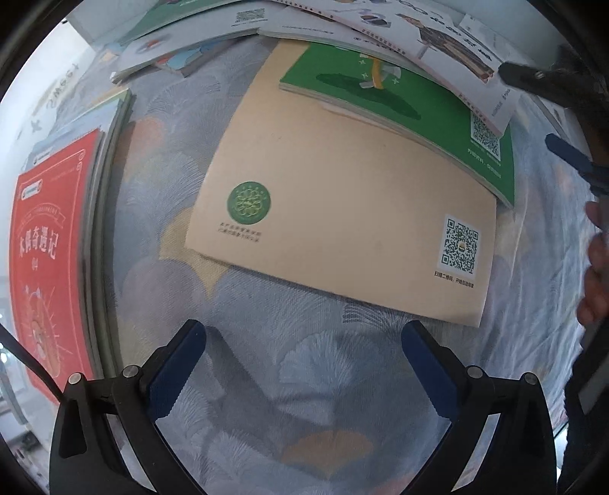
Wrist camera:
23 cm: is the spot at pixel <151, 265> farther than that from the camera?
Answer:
No
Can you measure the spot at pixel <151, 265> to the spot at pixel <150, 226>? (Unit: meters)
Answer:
~0.023 m
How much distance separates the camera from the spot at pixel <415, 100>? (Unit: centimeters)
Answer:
I'd estimate 10.9 cm.
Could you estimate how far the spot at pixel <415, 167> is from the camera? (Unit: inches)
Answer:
The camera is 4.4 in from the spot at pixel <415, 167>.
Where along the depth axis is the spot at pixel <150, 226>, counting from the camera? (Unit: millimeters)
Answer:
Estimated at 118 mm.
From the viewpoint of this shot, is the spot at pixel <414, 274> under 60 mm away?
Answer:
No
